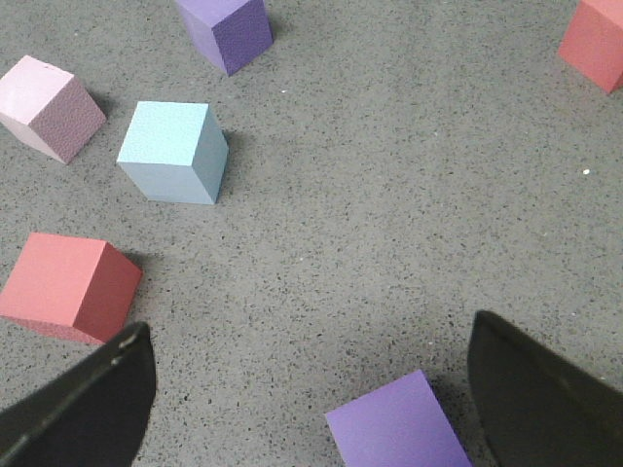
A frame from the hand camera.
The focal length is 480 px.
How far is the block at [49, 111] displaced vertically from the end effector's aim, in the end effector frame, in millimetres? Use signs: + is down. Answer: -16
Straight-line distance, gripper fingertips to the purple cube at [228, 29], in millimetres? Answer: 390
What's the approach-axis offset to the block at [49, 111] from the fingertips, in millimetres? Answer: 313
Is the gripper to the left of the orange cube at [591, 46] in the image? Answer: yep
